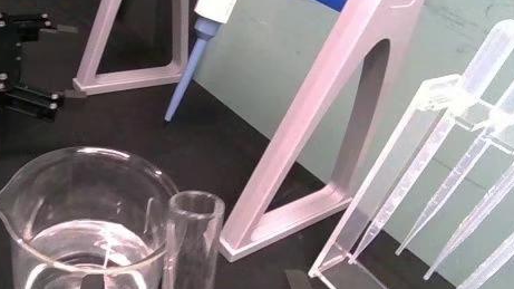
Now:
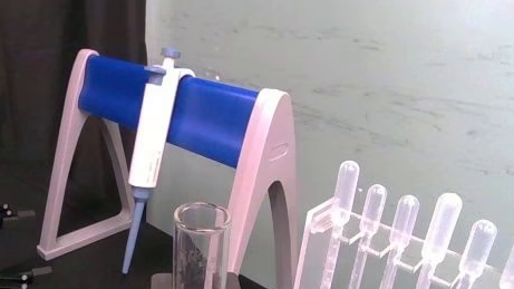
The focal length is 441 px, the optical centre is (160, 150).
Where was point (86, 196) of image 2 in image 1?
[133, 41]
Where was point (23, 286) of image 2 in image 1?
[52, 105]
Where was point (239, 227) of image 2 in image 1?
[321, 90]
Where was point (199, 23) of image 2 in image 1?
out of view
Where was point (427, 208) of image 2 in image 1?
out of view
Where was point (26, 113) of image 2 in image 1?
out of view
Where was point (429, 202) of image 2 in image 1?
out of view
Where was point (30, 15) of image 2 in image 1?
out of view
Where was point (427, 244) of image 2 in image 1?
out of view
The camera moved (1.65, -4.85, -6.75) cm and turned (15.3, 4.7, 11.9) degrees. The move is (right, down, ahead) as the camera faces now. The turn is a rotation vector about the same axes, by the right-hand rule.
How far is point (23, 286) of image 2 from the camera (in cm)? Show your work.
In image 1: (52, 105)
Lens distortion: small
With the camera's turn undone = (52, 105) rotated by (-15.3, -4.7, -11.9) degrees = (16, 251)
Parallax in y = 251 - 286 = -35 px
Pixels from centre = 251 - 150 = 101 px
Depth = (focal length * move down - pixels from centre * move ahead) / parallax = (441 * (-4.85) - 101 * (-6.75)) / (-35) = (-2138.85 - (-681.75)) / (-35) = -1457.1 / (-35) = 41.6 cm
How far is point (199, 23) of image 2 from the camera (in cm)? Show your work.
In image 1: out of view, so can't triangulate
Depth: about 89.5 cm
